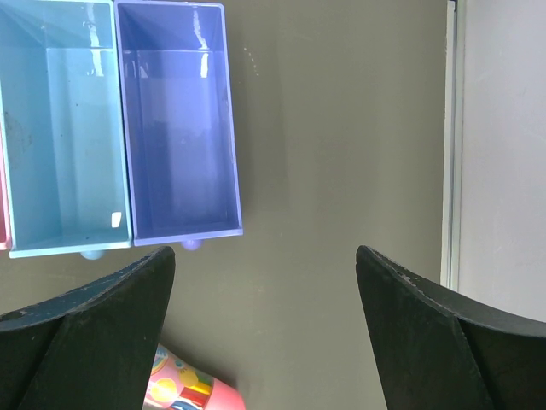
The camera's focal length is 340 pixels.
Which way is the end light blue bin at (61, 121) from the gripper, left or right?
left
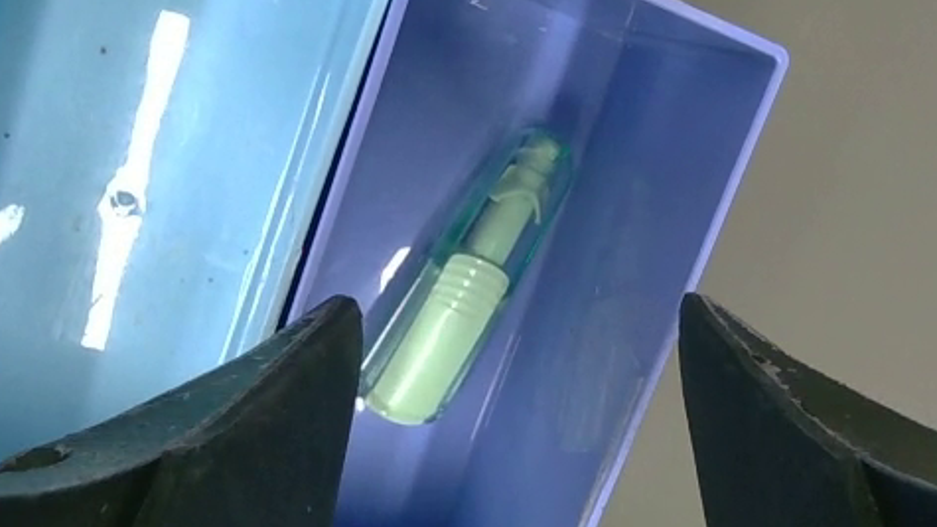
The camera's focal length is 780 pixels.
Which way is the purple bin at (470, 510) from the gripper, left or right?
left
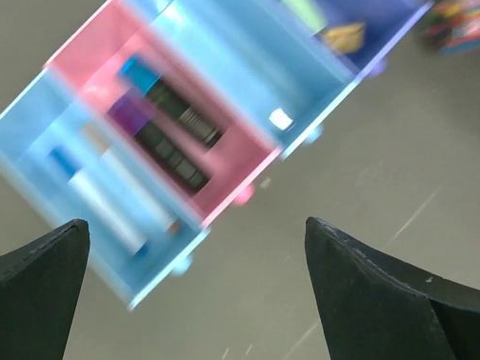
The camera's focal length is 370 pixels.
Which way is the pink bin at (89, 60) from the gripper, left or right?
left
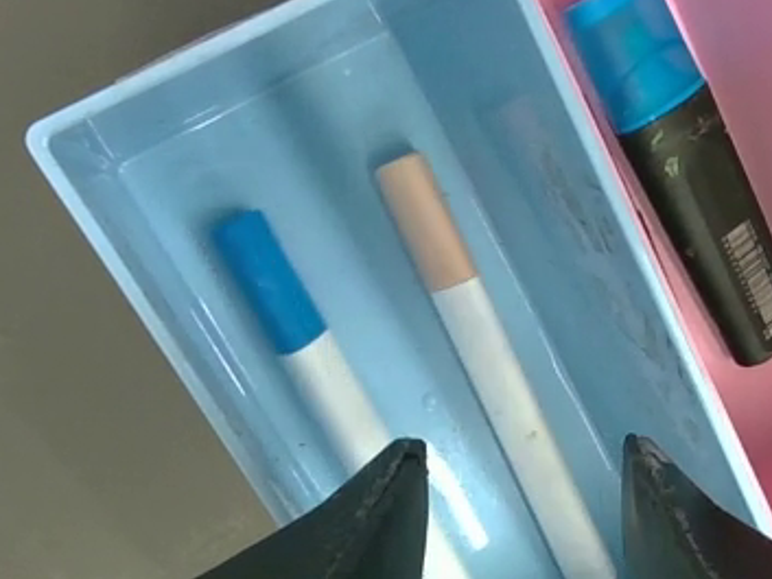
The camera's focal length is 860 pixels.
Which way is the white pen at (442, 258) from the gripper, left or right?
left
